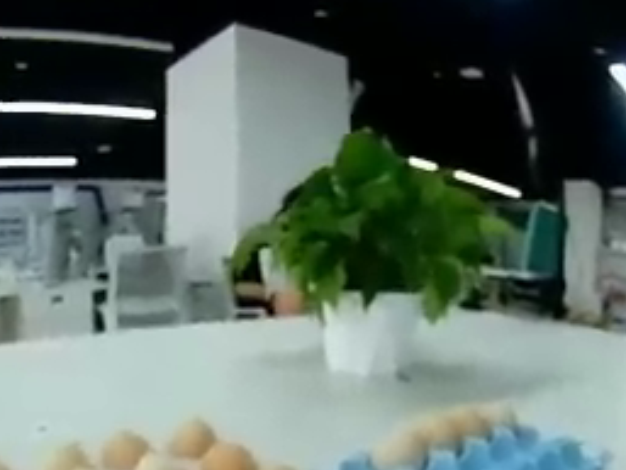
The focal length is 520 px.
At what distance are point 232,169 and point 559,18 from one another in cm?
264.0

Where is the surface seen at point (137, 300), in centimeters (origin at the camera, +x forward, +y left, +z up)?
(281.8, 99.7, -35.7)

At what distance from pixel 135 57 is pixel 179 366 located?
3.944m

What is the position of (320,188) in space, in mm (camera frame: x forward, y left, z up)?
(778, -12, 70)

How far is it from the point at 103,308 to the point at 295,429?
8.260ft

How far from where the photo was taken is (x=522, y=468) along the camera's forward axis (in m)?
0.332

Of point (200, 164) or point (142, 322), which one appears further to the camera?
point (200, 164)

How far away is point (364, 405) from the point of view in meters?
0.603

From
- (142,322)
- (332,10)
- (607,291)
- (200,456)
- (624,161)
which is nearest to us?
(200,456)

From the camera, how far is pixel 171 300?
296.7cm

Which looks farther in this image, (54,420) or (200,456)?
(54,420)

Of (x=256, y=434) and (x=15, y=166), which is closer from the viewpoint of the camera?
(x=256, y=434)

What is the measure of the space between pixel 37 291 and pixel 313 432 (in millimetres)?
2432

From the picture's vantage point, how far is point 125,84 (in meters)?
4.534

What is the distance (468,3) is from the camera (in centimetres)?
332.5

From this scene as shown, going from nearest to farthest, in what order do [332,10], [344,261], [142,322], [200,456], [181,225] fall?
1. [200,456]
2. [344,261]
3. [142,322]
4. [332,10]
5. [181,225]

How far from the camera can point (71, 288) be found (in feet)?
8.421

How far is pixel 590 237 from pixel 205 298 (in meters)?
4.791

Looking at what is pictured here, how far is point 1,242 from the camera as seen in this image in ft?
17.228

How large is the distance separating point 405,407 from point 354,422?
9.0 cm

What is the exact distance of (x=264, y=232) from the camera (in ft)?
2.759

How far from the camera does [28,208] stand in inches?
216.84

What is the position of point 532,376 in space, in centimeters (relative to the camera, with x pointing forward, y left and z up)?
(79.9, -37.8, -21.2)
